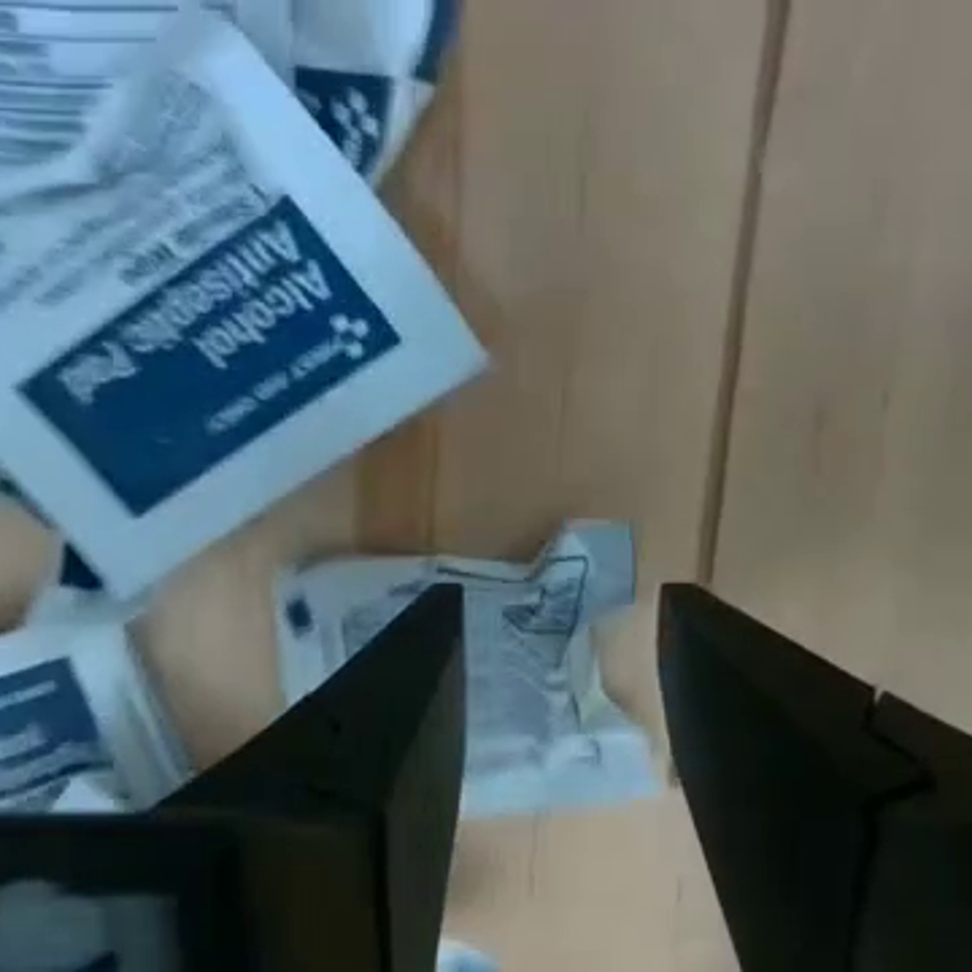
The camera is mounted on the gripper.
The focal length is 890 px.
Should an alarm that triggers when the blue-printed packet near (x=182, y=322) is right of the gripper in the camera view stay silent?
yes
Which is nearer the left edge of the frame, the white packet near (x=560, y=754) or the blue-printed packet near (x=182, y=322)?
the blue-printed packet
